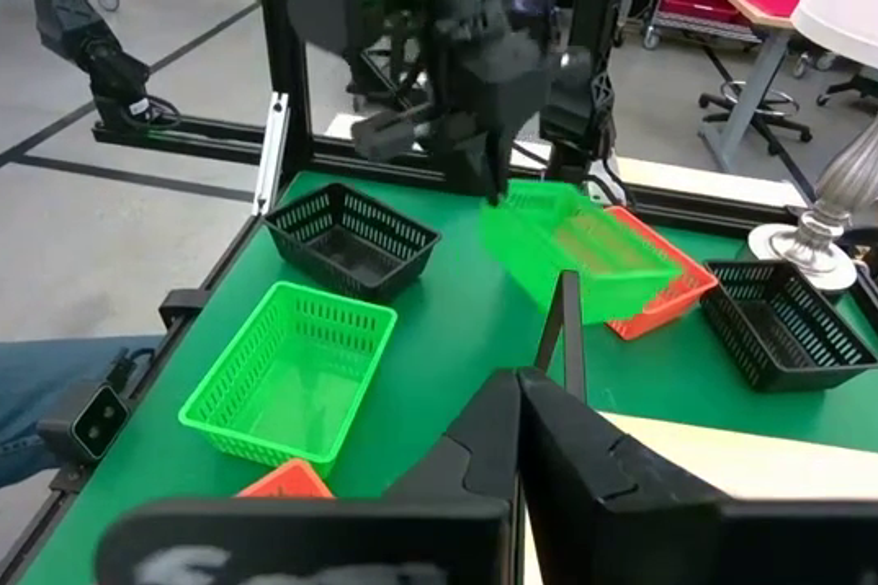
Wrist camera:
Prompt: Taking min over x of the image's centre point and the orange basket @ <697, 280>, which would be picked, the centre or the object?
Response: The centre

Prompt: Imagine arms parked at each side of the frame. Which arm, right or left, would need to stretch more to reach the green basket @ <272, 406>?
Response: Right

